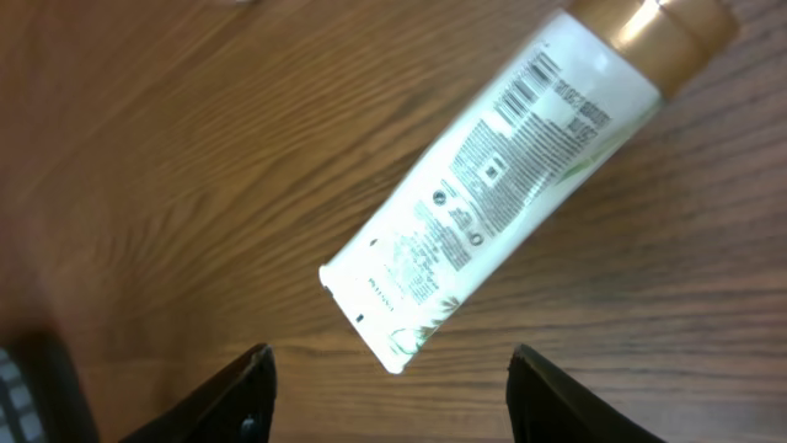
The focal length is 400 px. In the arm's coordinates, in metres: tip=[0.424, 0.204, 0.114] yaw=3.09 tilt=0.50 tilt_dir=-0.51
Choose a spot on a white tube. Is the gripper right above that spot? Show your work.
White tube: pixel (493, 185)
Going straight down, the gripper lands at: (481, 261)
Error right in the image ~ 0.004 m
Error up in the image ~ 0.034 m
Image right, in the arm's axes = (cos(yaw), sin(yaw)) = (cos(3.09), sin(3.09)) = (-0.999, 0.052)
Image up, in the arm's axes = (-sin(yaw), cos(yaw)) = (-0.052, -0.999)
Move = error right * image right + error up * image up = 0.004 * (-0.999, 0.052) + 0.034 * (-0.052, -0.999) = (-0.006, -0.034) m
New position = tip + move = (0.424, 0.204) + (-0.006, -0.034) = (0.418, 0.170) m
Distance to move = sqrt((-0.006)**2 + (-0.034)**2) = 0.035 m
Lined up (within 0.02 m)? 0.035 >= 0.02, so no
